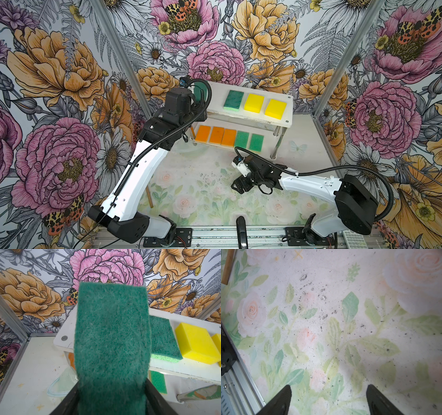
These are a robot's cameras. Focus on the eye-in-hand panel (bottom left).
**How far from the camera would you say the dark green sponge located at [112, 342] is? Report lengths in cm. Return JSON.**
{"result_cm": 8.1}

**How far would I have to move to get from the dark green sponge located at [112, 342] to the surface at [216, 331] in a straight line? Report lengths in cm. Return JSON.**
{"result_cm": 40.2}

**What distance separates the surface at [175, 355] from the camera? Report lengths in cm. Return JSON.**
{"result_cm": 19.2}

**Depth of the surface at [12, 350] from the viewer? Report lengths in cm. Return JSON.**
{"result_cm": 54.0}

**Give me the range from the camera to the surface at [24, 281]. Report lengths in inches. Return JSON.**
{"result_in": 15.7}

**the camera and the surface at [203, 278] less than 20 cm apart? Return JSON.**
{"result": false}

